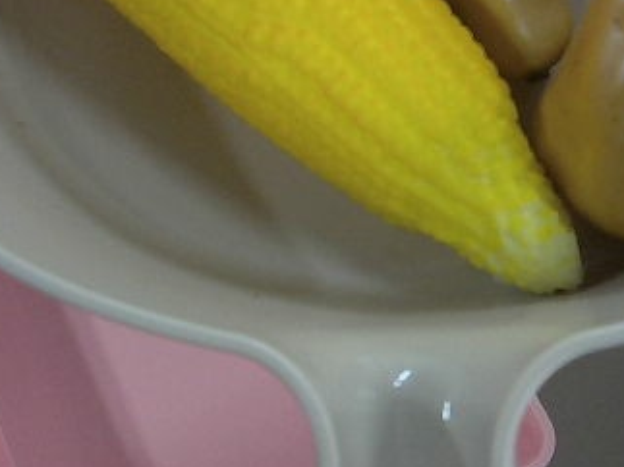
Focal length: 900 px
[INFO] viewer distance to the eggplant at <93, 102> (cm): No eggplant in this image.
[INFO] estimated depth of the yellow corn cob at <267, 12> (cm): 15.3
